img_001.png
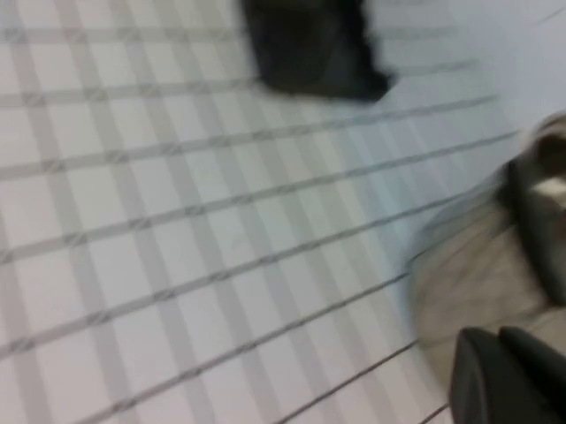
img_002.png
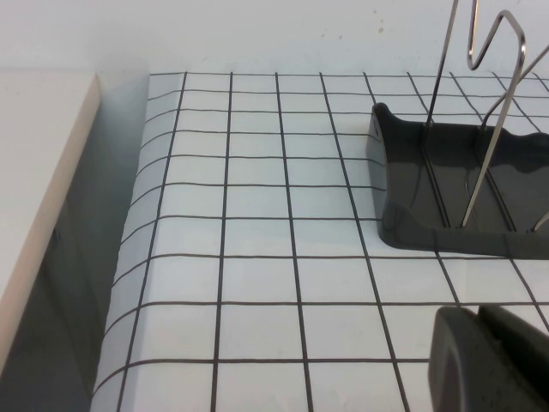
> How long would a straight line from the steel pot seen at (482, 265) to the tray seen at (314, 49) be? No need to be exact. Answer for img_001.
I get 0.24 m.
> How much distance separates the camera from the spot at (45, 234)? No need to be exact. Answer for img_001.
That's 0.31 m.
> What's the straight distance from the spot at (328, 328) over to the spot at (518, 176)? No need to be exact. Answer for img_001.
Straight line: 0.16 m.
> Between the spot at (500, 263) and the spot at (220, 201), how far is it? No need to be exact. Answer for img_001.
Around 0.19 m, point to point.
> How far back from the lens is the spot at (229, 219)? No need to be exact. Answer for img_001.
The depth is 0.37 m.
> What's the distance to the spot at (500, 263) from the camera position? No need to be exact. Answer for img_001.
0.35 m or so.
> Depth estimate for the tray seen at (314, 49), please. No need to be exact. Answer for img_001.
It's 0.48 m away.
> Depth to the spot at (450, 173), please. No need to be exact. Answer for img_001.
0.50 m.
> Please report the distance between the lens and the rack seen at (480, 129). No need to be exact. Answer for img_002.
The depth is 0.49 m.
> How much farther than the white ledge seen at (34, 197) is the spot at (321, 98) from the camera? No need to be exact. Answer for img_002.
0.14 m, approximately.
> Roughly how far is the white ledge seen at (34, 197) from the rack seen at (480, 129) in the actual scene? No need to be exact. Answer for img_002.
~0.40 m
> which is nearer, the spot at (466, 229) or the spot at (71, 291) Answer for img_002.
The nearer one is the spot at (466, 229).
